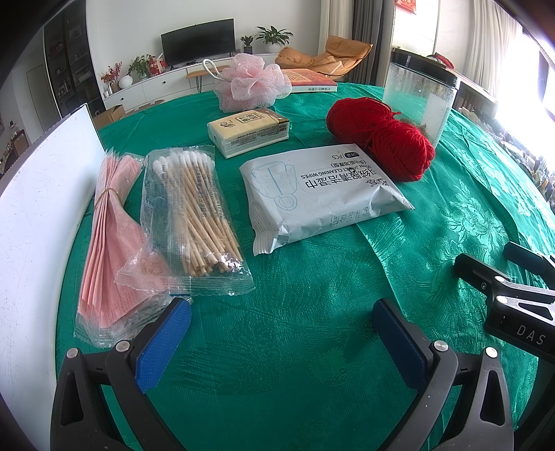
- i need the depth for the book
- Approximately 13 in
- Find the green tablecloth and give the pixel.
- (312, 312)
